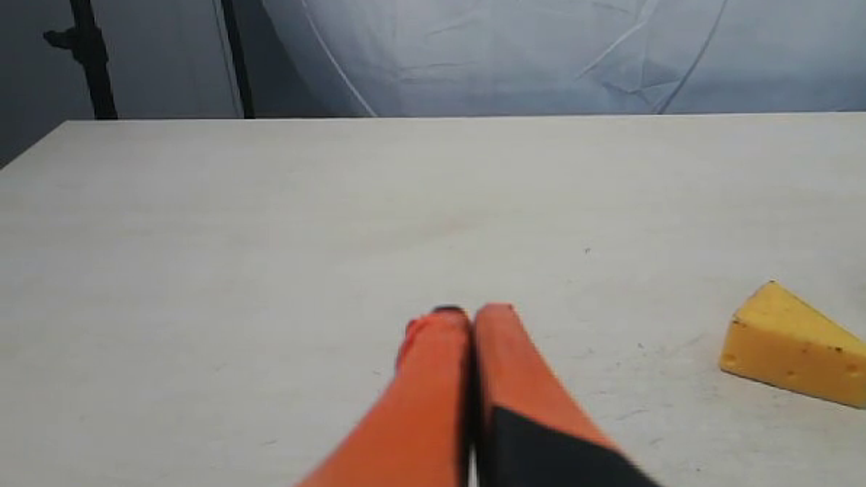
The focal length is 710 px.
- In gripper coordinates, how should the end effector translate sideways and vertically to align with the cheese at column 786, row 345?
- The alignment correction needed for the cheese at column 786, row 345 in the tool frame is 15.9 centimeters to the right and 13.5 centimeters down.
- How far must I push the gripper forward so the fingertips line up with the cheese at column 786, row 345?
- The cheese at column 786, row 345 lies ahead of the gripper tips, along the gripper axis, by 20.4 centimeters.
